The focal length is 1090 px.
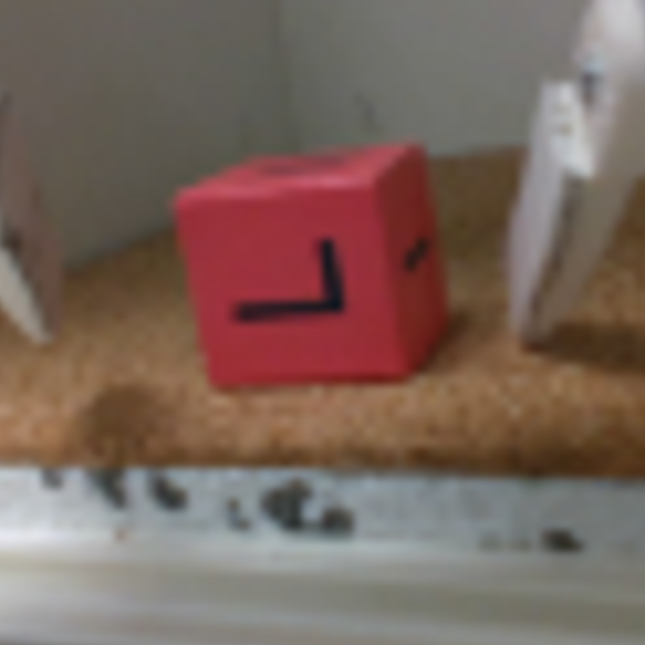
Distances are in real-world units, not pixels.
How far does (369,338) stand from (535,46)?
0.283 m

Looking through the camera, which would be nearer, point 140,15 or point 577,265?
point 577,265

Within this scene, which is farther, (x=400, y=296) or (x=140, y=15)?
(x=140, y=15)

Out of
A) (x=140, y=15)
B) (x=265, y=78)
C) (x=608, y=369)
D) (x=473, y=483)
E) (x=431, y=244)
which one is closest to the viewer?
(x=473, y=483)

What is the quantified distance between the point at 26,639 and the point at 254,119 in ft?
1.014

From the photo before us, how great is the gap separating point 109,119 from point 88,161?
0.063 ft

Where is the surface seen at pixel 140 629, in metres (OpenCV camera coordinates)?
(-0.023, 0.039, 0.143)

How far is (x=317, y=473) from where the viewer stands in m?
0.155

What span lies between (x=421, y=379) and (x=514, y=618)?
5.0cm

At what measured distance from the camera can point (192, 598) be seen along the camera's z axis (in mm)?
148

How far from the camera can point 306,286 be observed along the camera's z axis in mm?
172

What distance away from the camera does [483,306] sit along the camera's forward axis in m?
0.210

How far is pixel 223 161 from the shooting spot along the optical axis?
0.404 metres

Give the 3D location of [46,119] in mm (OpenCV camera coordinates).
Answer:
(-80, -59, 316)

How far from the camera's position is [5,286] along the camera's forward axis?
18.5 cm

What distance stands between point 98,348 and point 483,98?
0.256m

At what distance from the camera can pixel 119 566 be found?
15.9cm

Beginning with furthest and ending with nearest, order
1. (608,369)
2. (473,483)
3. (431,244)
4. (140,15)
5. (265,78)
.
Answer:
(265,78), (140,15), (431,244), (608,369), (473,483)

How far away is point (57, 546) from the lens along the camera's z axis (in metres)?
0.169

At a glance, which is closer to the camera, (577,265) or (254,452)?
(254,452)

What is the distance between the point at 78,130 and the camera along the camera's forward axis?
1.078 feet

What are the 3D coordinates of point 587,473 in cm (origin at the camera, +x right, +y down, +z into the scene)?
(3.4, 1.9, 14.0)

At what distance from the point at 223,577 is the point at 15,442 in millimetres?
48
